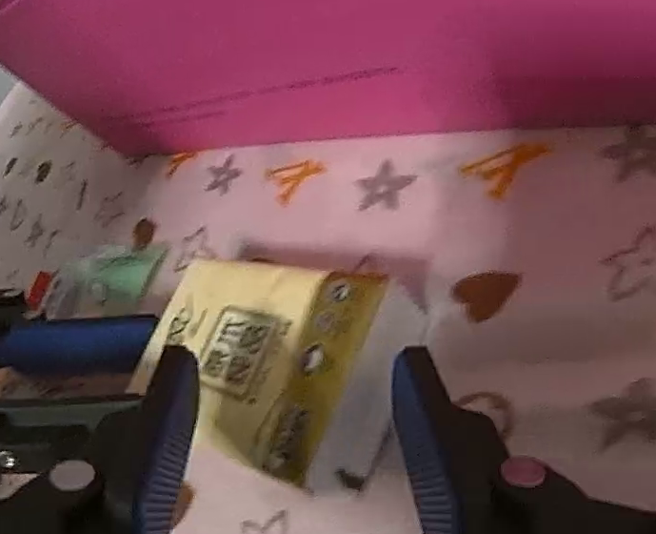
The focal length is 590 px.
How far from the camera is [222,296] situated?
155mm

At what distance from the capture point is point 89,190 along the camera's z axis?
0.294 metres

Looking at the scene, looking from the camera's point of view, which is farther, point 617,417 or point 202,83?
point 202,83

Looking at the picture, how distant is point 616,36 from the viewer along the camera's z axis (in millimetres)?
116

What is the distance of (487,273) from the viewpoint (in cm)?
14.6

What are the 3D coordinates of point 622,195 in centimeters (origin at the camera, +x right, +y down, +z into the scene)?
(7.4, -1.7, 13.4)

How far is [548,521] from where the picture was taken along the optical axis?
0.227 feet

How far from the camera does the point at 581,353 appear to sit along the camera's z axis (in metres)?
0.120

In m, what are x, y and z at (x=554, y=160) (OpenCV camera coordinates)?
(0.062, -0.028, 0.151)

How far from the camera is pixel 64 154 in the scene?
0.344m

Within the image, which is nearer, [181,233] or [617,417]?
[617,417]

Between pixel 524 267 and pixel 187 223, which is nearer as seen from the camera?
pixel 524 267

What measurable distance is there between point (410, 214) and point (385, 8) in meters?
0.060

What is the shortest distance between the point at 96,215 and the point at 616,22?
24.5 cm

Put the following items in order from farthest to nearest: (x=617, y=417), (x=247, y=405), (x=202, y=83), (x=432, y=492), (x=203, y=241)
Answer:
(x=203, y=241)
(x=202, y=83)
(x=247, y=405)
(x=617, y=417)
(x=432, y=492)

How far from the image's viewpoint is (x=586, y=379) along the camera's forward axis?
11.7 centimetres

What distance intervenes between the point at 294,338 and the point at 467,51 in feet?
0.274

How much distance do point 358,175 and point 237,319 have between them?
0.069 m

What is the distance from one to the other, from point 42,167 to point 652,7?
36.4cm

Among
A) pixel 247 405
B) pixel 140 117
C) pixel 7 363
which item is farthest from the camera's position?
pixel 140 117

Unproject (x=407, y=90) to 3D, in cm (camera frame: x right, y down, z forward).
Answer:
(2.4, -5.1, 16.5)

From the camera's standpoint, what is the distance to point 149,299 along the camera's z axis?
8.49 inches

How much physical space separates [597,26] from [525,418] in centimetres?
8.9
